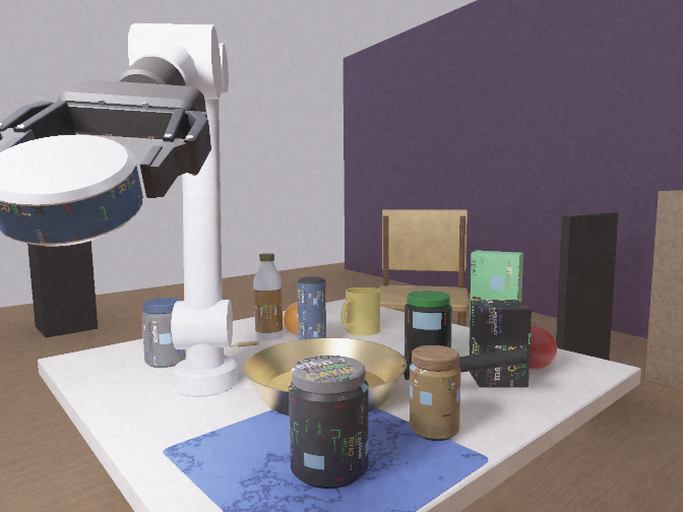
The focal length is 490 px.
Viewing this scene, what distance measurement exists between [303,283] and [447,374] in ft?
1.30

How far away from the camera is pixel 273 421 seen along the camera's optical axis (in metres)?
0.64

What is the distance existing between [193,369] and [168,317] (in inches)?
5.37

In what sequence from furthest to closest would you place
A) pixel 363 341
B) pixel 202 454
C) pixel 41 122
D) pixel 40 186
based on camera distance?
pixel 363 341 > pixel 202 454 > pixel 41 122 > pixel 40 186

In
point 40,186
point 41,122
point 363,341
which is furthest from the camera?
point 363,341

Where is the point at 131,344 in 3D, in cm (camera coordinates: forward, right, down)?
(97.0, -41.4, 17.6)

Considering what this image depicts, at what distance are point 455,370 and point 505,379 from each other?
0.20 m

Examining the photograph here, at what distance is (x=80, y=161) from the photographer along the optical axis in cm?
29.8

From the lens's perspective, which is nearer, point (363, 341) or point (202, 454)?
point (202, 454)

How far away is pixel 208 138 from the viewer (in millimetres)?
377

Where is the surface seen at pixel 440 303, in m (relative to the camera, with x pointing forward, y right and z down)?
(0.797, 0.162, 0.077)

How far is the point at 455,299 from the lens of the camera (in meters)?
2.20

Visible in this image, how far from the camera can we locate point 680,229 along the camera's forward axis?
2.25m

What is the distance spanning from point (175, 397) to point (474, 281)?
555mm

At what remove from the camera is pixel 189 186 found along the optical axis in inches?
28.80

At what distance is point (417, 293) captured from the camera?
0.84m

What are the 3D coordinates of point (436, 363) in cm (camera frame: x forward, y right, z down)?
(56.6, 11.0, 12.4)

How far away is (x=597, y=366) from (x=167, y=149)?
30.78 inches

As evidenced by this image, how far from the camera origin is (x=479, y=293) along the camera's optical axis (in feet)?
3.01

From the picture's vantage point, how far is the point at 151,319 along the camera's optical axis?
82.3cm

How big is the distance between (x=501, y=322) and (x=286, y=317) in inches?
17.38

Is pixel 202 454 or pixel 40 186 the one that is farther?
pixel 202 454
